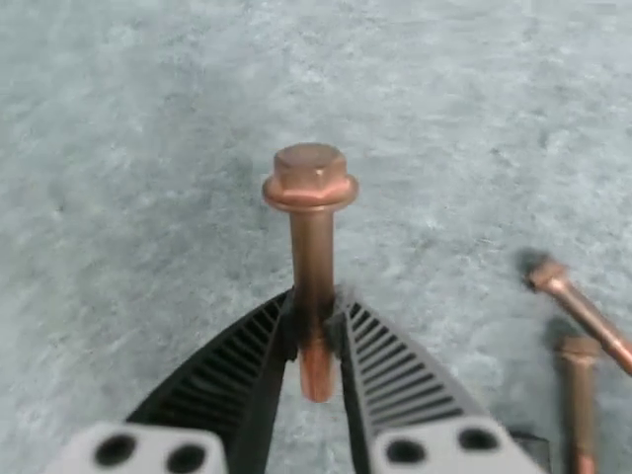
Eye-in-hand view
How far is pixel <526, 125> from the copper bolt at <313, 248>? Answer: That's roughly 0.201 meters.
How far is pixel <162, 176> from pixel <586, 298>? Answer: That's roughly 0.238 meters.
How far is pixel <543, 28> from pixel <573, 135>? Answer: That's roughly 0.081 meters.
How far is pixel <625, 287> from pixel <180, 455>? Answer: That's roughly 0.231 meters.
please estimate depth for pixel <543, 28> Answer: About 0.285 meters from the camera.
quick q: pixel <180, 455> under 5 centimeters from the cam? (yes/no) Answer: no
